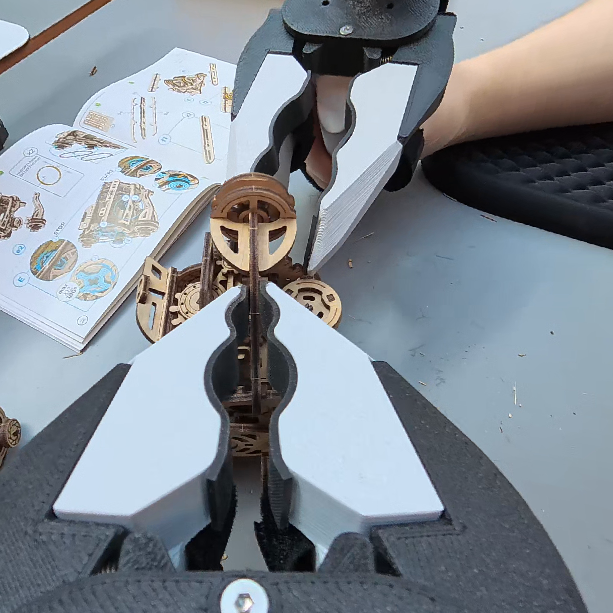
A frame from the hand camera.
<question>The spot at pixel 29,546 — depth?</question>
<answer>2.1 in</answer>
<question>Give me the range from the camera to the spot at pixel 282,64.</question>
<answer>7.8 in</answer>
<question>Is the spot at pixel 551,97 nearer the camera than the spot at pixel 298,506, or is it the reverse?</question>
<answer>the spot at pixel 298,506</answer>
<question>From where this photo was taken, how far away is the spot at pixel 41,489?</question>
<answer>2.4 in</answer>
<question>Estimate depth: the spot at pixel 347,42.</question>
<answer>7.7 in</answer>
